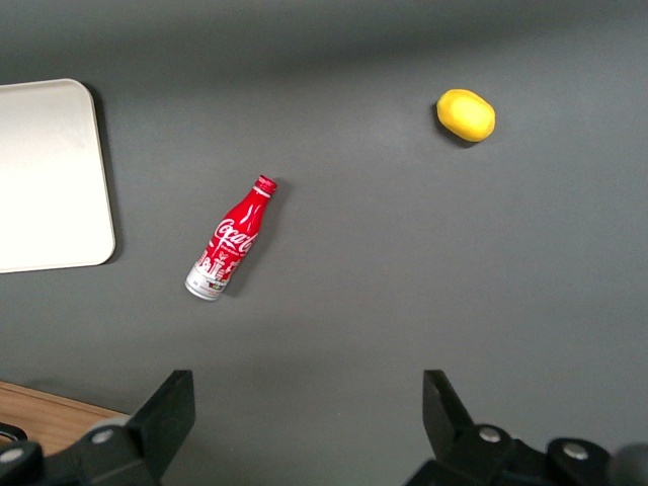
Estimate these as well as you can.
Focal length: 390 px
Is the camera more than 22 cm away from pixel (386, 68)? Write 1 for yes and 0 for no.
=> 1
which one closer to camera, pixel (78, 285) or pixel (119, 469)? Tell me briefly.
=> Should be pixel (119, 469).
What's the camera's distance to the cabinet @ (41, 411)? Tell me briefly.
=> Its depth is about 57.3 cm.
